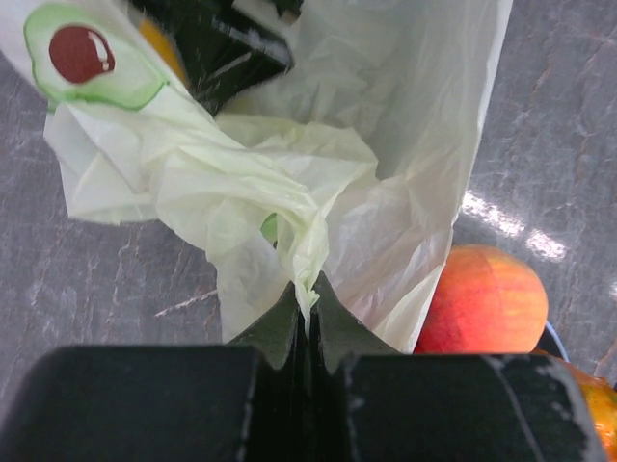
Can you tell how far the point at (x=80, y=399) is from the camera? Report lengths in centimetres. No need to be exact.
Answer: 3 cm
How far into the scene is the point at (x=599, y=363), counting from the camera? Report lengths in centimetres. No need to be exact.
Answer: 28 cm
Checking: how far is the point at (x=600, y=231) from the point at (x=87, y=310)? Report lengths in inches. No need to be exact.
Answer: 16 in
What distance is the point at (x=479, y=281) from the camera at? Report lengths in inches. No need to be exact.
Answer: 8 in
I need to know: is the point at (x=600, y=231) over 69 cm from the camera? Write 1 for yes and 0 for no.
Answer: 0
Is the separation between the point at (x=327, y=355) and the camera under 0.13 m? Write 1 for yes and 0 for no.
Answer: 1
